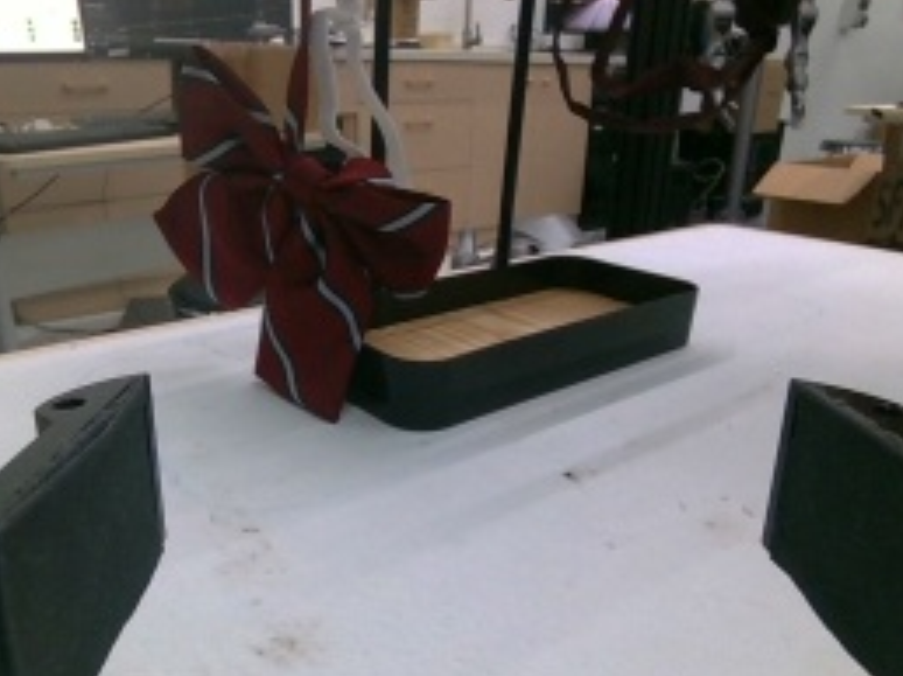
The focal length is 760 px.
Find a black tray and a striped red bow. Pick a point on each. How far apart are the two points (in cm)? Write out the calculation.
Black tray: pixel (421, 394), depth ≈ 29.7 cm
Striped red bow: pixel (292, 232), depth ≈ 31.5 cm
Difference across the image ≈ 8.5 cm
Depth difference = 31.5 − 29.7 = 1.8 cm
Distance = √(difference across the image² + depth difference²) = √(8.5² + 1.8²) = 8.7 cm
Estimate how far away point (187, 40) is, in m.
1.76
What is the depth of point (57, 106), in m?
2.26
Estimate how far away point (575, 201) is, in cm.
352.0
